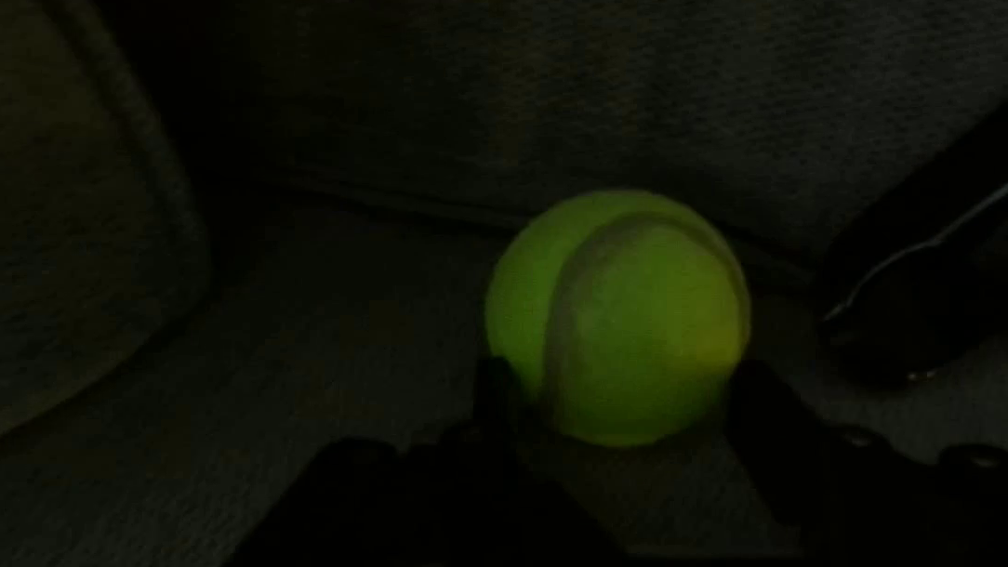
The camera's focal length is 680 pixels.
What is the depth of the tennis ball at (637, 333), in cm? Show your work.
Real size ≈ 6.0 cm
Endpoints: (544, 212), (701, 417)
Size in the image = √((701 - 544)² + (417 - 212)²) = 258 px
Depth = focal length × real size / size in the image = 680 × 6.0 / 258 = 15.8 cm
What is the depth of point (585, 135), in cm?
19.1
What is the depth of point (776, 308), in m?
0.210
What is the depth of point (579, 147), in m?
0.194
